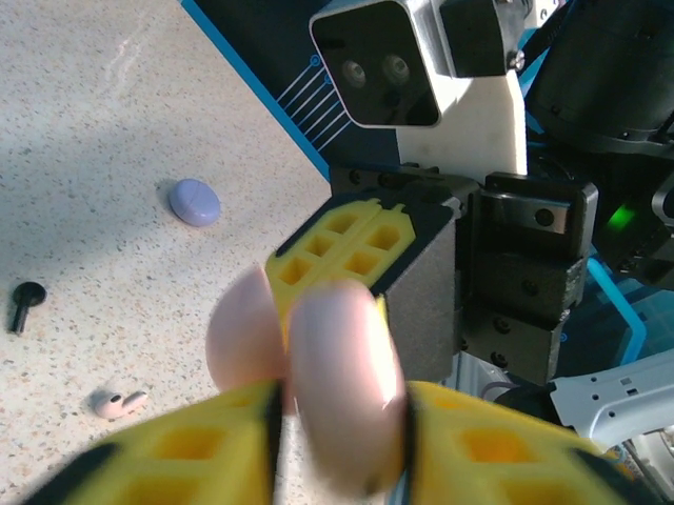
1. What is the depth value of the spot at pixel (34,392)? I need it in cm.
22.8 cm.
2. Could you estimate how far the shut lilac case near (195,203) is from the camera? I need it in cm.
37.9 cm.
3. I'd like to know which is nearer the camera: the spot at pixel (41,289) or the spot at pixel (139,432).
The spot at pixel (139,432).
